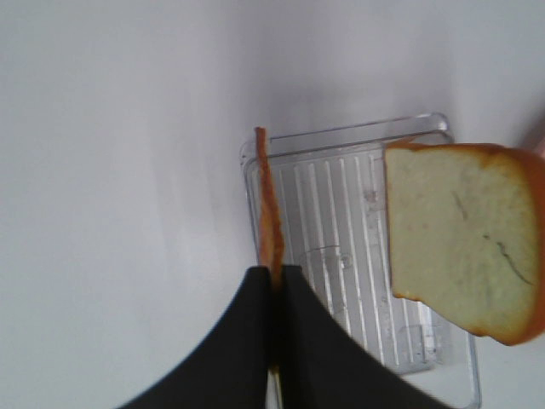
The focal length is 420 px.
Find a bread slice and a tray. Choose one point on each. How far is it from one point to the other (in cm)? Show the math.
Bread slice: pixel (466, 204), depth: about 22.5 cm
Tray: pixel (328, 172), depth: about 31.2 cm
Difference in the image plane: about 6.4 cm
Depth difference = 31.2 - 22.5 = 8.7 cm
Straight-line distance = sqrt(difference in the image plane^2 + depth difference^2) = sqrt(6.4^2 + 8.7^2) = 10.8 cm
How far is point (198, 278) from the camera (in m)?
0.310
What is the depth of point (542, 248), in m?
0.183
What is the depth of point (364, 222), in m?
0.316
